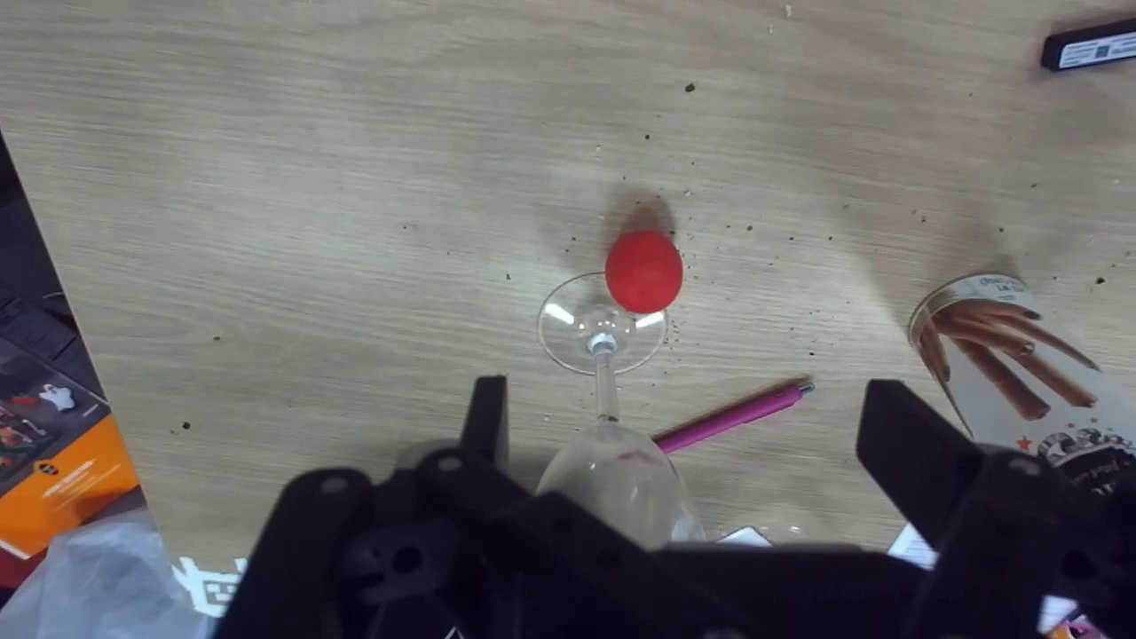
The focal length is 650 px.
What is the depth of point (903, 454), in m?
0.141
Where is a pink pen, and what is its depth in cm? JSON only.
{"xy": [770, 402], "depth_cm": 42.4}
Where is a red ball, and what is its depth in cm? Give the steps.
Location: (644, 263)
Edges: (644, 231), (644, 313)
Size in the image = 313 − 231 = 82 px
Physical size ≈ 4.3 cm
Distance = focal length × physical size / size in the image = 650 × 4.3 / 82 = 34.1 cm
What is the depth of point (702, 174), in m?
0.336
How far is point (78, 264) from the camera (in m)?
0.373
